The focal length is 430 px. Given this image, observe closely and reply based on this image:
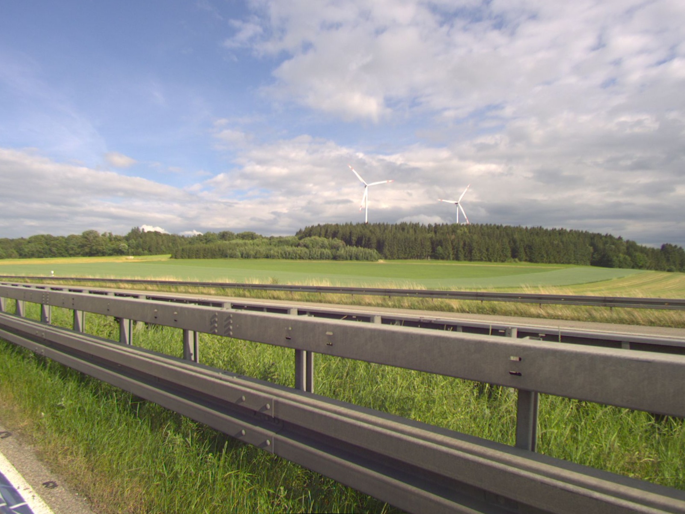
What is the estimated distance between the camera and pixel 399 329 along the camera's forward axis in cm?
1135

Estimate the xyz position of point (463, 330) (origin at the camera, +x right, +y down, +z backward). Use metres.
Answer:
(3.09, 1.83, -11.17)

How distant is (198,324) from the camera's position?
1271 centimetres

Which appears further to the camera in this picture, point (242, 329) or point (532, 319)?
point (532, 319)

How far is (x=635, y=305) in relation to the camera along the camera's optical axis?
1310 cm

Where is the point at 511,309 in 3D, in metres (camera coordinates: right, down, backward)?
(5.81, 1.76, -15.07)

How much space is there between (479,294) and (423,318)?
129 inches

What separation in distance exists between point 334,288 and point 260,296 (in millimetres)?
5109

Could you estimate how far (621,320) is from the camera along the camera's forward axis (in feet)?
42.7

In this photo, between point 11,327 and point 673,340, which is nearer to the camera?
point 11,327

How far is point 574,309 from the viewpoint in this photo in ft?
46.4

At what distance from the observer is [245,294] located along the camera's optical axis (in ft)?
78.8

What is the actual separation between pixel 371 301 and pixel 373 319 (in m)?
5.20

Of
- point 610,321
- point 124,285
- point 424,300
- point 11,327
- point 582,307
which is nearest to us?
point 11,327

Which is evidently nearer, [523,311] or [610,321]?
[610,321]

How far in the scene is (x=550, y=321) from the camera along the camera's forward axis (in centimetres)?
1338

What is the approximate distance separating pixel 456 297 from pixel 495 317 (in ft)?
6.49

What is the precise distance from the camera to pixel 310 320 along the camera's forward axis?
530 inches

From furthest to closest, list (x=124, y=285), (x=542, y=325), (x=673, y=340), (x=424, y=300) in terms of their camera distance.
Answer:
(x=124, y=285)
(x=424, y=300)
(x=542, y=325)
(x=673, y=340)

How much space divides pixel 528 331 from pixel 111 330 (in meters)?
9.66

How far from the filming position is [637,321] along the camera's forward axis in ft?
41.9

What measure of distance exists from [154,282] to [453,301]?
23388 mm

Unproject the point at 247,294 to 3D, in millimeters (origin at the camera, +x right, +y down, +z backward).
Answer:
(-5367, 2054, -23866)
